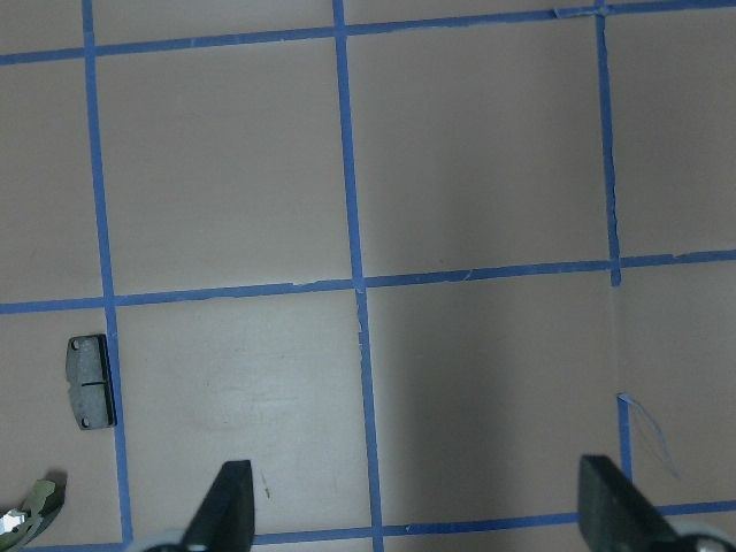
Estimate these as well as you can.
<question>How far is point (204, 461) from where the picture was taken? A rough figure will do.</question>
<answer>0.51 metres</answer>
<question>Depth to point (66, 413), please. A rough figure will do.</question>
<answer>0.51 metres</answer>
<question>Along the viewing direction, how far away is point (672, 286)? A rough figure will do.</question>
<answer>0.50 metres</answer>
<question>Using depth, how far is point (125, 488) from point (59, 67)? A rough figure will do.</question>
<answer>0.41 metres</answer>
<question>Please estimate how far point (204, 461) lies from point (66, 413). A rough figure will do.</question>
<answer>0.14 metres</answer>
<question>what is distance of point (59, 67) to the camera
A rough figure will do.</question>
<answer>0.51 metres</answer>
